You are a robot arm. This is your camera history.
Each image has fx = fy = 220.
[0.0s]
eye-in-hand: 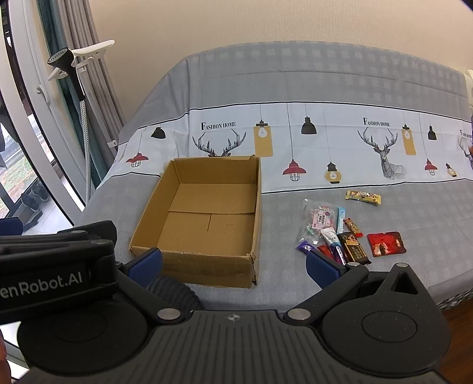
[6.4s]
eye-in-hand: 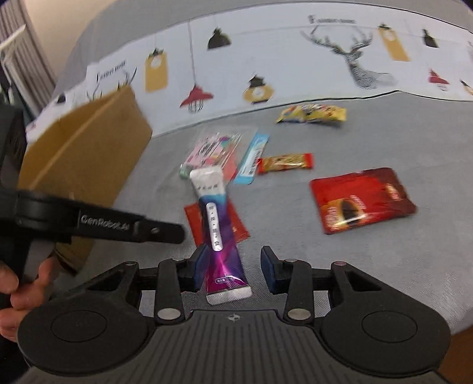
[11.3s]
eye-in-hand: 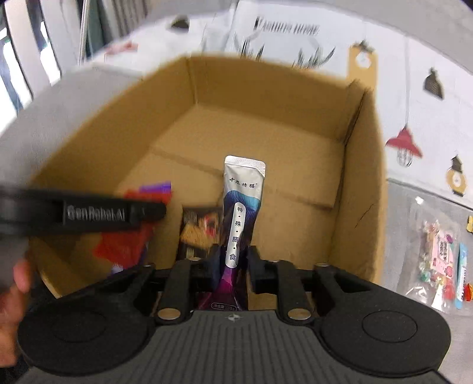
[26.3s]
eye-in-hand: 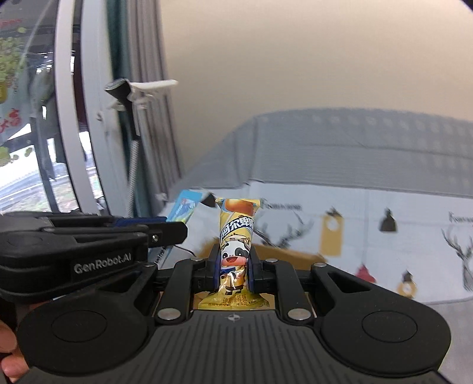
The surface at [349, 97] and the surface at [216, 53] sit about 60.2 centimetres from each other.
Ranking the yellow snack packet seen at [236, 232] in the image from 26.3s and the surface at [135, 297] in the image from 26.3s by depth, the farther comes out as the yellow snack packet seen at [236, 232] in the image from 26.3s.
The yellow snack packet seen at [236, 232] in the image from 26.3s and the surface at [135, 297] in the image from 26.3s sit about 8.2 centimetres from each other.
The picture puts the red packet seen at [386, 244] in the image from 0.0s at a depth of 49.5 centimetres.
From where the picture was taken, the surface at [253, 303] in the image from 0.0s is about 46.2 centimetres away.
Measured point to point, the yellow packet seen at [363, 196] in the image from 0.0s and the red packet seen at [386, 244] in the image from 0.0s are 17.8 centimetres apart.
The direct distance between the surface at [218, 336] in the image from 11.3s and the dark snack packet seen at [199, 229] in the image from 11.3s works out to 15.3 centimetres.
